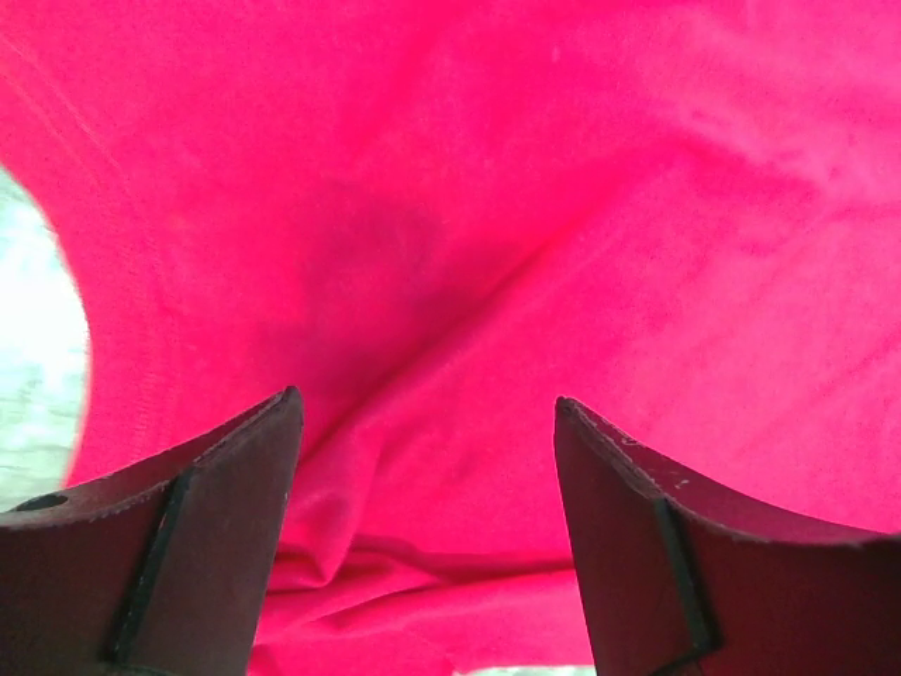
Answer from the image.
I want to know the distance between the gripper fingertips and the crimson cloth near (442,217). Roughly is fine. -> The gap is 9 centimeters.
